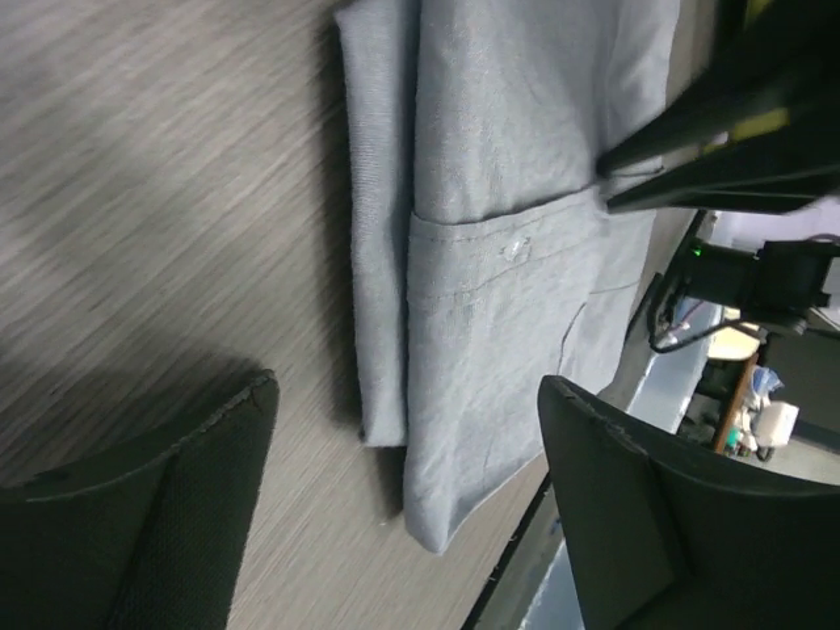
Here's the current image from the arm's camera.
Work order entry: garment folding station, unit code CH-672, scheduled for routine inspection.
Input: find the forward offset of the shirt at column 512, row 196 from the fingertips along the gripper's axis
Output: approximately 6.7 cm
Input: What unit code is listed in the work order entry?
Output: CH-672
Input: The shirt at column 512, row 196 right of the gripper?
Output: yep
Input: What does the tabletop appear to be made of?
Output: It appears to be made of wood or a wood-grain laminate.
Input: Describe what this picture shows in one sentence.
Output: A close-up wrist-camera view shows a grey piece of clothing lying on a wood-grain surface, with dark gripper fingers at the bottom edge, another dark gripper reaching in from the upper right, and a cluttered background.
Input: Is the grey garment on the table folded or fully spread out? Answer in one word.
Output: Folded
